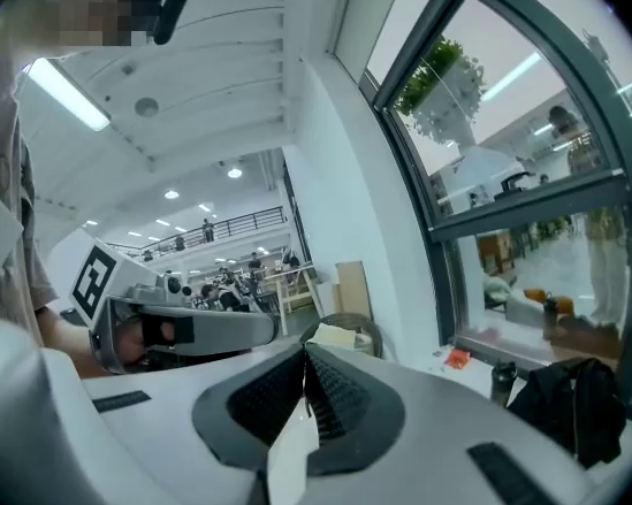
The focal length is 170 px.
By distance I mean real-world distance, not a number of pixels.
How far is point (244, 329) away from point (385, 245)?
81.6cm

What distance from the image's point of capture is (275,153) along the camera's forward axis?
519.1 centimetres

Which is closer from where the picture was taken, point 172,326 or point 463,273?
point 172,326

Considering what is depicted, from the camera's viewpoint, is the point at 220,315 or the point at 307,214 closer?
the point at 220,315

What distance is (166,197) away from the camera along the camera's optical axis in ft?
14.601

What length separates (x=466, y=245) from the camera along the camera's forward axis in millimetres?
813

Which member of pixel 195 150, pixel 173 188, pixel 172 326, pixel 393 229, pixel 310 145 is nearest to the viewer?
pixel 172 326

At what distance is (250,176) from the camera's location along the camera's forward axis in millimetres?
5370

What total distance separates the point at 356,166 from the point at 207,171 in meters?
5.960

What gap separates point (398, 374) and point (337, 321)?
1183mm

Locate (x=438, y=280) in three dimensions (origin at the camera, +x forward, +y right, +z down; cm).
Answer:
(84.4, 67.0, 14.7)

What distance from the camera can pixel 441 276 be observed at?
0.848m

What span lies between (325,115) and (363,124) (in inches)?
12.40

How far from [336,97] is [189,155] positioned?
1.903 metres

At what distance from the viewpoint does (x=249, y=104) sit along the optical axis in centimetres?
149.7

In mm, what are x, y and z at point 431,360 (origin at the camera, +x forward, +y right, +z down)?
(774, 647, 593)

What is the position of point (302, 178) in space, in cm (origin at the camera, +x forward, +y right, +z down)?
(225.4, -18.1, -100.1)

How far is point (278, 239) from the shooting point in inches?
219.71

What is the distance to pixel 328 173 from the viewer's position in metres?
1.290

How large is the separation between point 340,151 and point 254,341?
3.736 feet

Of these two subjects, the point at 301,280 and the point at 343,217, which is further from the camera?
the point at 301,280

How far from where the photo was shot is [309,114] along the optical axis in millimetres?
1285

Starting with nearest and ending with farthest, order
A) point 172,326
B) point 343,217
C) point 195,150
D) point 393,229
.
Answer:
point 172,326, point 393,229, point 343,217, point 195,150
